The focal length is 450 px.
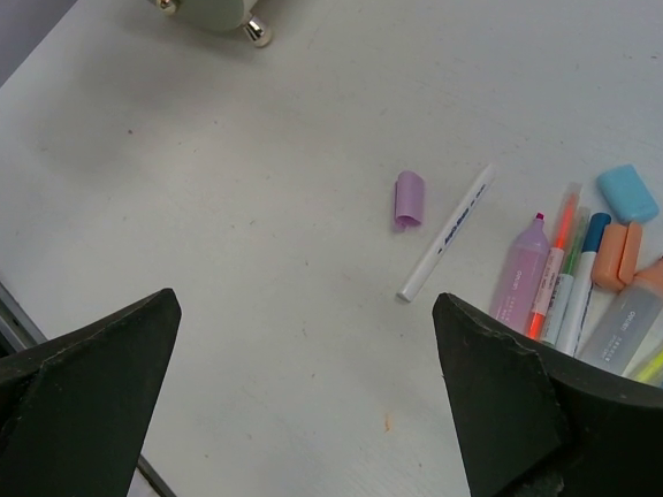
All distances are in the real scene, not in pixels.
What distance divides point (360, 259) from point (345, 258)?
1.2 cm

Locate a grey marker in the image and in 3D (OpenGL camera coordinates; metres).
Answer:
[630,311], at (0.187, -0.039, -0.283)

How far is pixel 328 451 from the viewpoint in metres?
0.314

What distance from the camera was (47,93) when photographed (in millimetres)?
551

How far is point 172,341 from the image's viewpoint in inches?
5.75

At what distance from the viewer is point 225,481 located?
0.325m

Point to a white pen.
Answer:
(444, 241)

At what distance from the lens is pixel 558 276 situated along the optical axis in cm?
30.6

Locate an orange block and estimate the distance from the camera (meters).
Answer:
(614, 255), 0.289 meters

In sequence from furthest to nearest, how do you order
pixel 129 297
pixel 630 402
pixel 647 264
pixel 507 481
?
1. pixel 129 297
2. pixel 647 264
3. pixel 507 481
4. pixel 630 402

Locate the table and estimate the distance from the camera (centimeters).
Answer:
(306,305), 35.6 centimeters

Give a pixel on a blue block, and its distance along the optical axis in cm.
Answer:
(627,193), 30.3 cm

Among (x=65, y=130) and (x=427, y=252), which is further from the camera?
(x=65, y=130)

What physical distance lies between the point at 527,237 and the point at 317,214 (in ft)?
0.541

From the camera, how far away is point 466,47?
1.311 feet

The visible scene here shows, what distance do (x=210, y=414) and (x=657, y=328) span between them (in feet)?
1.039

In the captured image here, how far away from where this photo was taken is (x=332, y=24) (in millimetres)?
455

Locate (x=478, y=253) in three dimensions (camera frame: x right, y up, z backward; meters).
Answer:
(0.108, -0.004, -0.333)

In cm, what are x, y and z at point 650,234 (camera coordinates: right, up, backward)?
(21.6, 1.0, -30.5)

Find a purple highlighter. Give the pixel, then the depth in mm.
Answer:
(520,270), 309 mm

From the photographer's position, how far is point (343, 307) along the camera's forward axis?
1.140ft

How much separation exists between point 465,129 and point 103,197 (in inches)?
14.21

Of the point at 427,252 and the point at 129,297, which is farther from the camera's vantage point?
the point at 129,297
